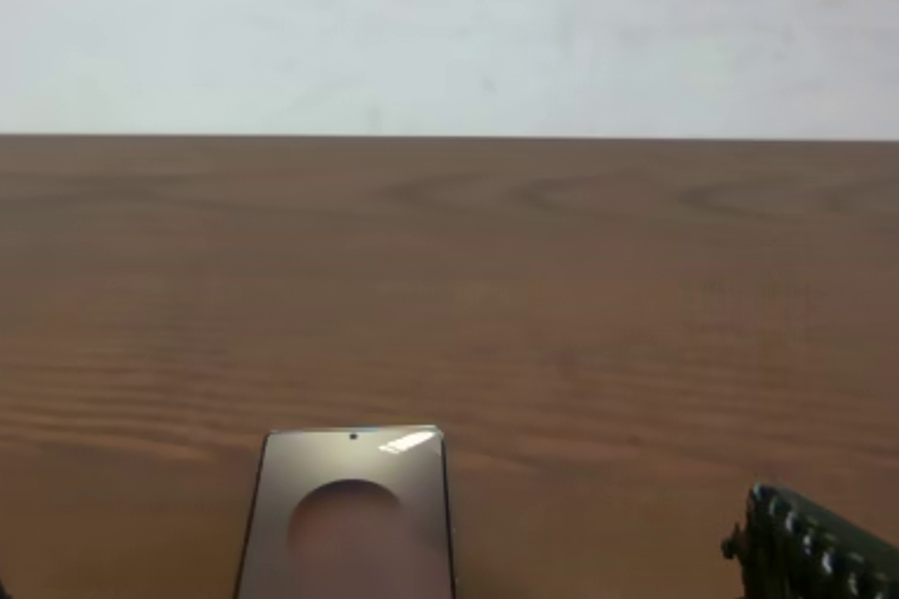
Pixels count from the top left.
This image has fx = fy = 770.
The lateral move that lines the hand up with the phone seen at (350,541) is 1.2 centimetres to the left.
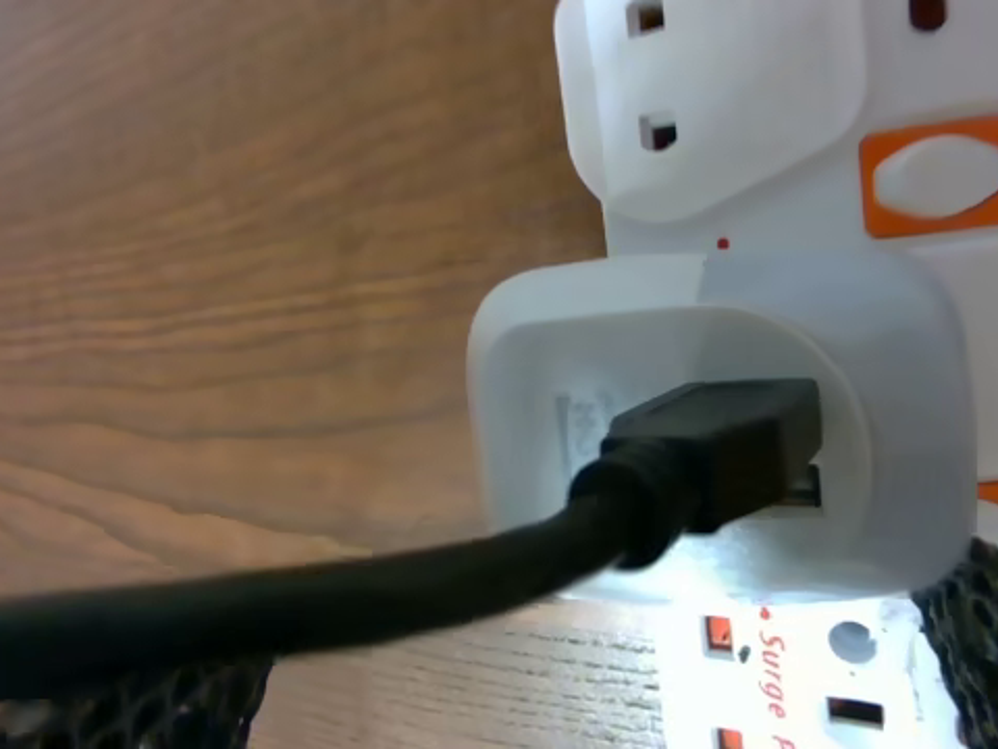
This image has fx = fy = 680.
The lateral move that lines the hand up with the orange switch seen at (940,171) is 5.4 centimetres to the right.
